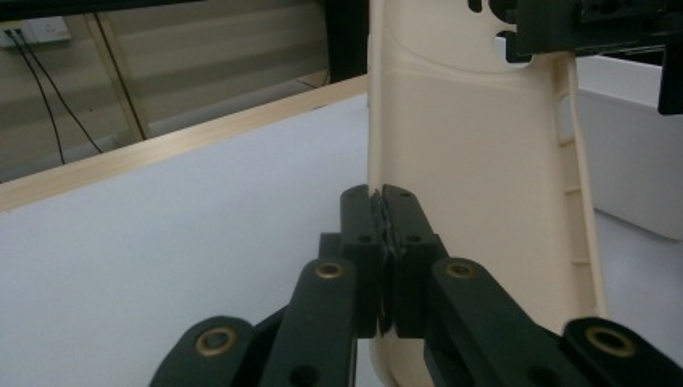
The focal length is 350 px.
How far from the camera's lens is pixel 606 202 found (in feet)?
0.912

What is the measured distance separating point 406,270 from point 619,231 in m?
0.286

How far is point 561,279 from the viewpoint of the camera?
142 millimetres

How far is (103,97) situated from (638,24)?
1.486 meters

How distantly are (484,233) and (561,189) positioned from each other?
0.054 metres

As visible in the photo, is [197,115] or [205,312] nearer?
[205,312]

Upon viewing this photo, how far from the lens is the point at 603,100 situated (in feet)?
0.809

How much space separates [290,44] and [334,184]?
1.505 metres

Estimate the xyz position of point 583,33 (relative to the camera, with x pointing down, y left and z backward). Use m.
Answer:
(-0.058, -0.088, -0.126)

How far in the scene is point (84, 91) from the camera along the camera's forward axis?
1.184 m

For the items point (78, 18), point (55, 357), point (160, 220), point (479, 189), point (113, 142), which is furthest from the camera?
point (113, 142)

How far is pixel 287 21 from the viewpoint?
157.2 cm

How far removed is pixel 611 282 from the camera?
234 mm

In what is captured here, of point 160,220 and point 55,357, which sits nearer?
point 55,357

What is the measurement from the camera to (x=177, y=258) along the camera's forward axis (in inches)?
9.87

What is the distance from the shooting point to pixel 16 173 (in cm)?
116.5

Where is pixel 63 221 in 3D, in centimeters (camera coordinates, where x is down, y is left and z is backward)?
(2.2, 22.6, -28.1)
